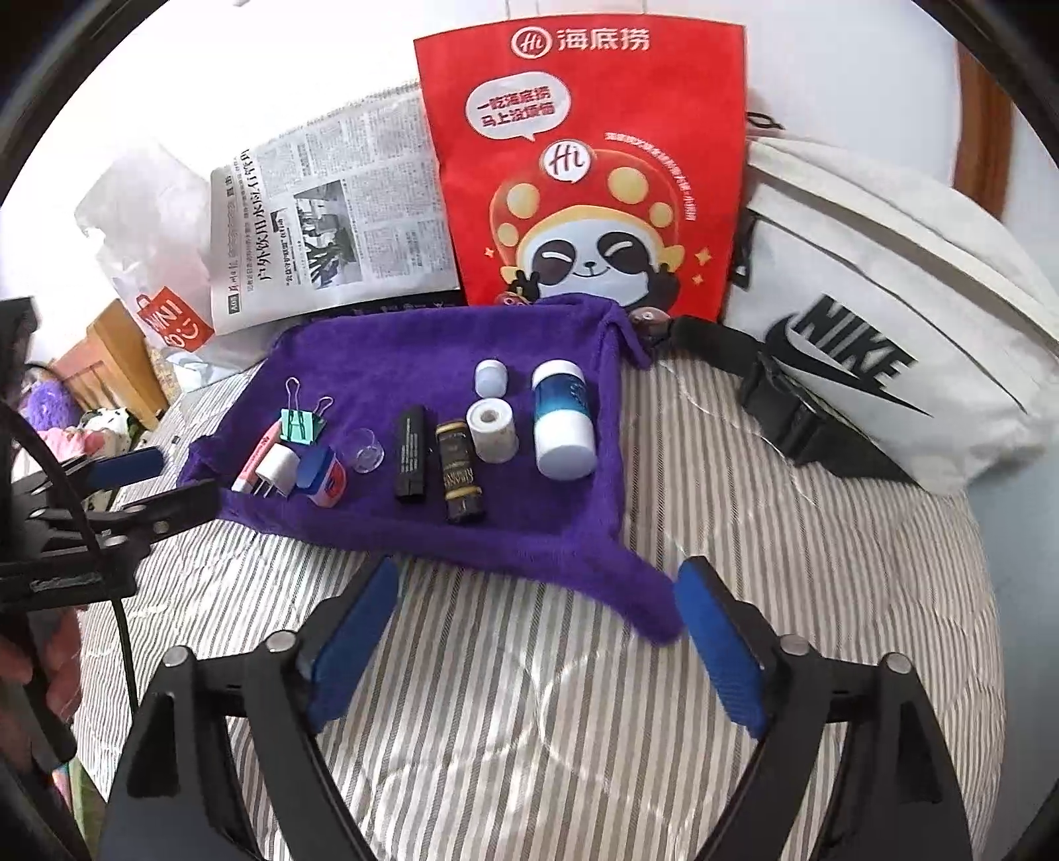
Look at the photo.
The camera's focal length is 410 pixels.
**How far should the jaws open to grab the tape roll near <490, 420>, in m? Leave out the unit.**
0.026

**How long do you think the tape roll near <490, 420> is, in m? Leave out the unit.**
0.042

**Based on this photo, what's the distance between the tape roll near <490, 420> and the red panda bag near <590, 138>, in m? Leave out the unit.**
0.212

